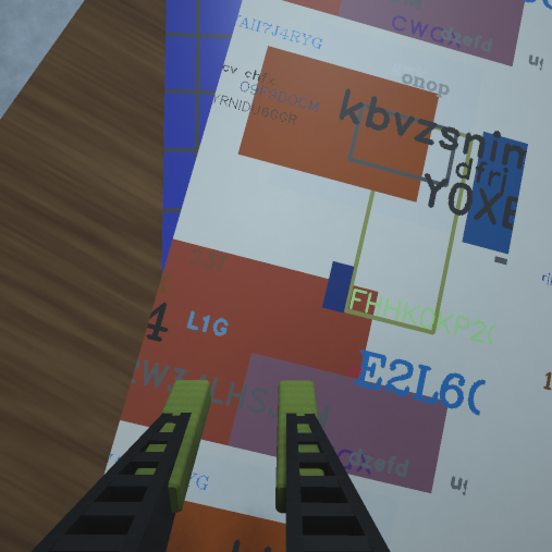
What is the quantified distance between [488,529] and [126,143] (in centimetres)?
21.1

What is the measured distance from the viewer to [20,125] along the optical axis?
6.50 inches

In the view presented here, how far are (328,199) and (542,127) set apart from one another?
103mm

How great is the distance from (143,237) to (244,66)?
0.08 metres

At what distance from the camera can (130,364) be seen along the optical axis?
15.5 cm

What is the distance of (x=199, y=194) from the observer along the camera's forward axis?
16.4cm

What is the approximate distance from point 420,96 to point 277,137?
0.217 ft

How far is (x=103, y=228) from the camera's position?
0.16 metres

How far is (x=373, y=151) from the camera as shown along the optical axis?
6.68 inches

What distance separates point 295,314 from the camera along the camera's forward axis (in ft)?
0.52

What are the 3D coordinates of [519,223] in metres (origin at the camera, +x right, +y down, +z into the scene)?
(0.105, -0.022, 0.168)

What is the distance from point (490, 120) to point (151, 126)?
0.15 m

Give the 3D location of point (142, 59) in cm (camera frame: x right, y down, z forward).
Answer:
(-5.6, -9.1, 17.1)

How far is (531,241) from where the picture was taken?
168mm

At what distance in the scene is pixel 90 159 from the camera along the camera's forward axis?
16.5cm

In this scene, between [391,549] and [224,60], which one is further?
[224,60]

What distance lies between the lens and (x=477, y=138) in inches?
6.80

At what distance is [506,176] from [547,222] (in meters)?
0.03

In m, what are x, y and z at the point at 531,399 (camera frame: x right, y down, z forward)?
(0.104, 0.050, 0.159)
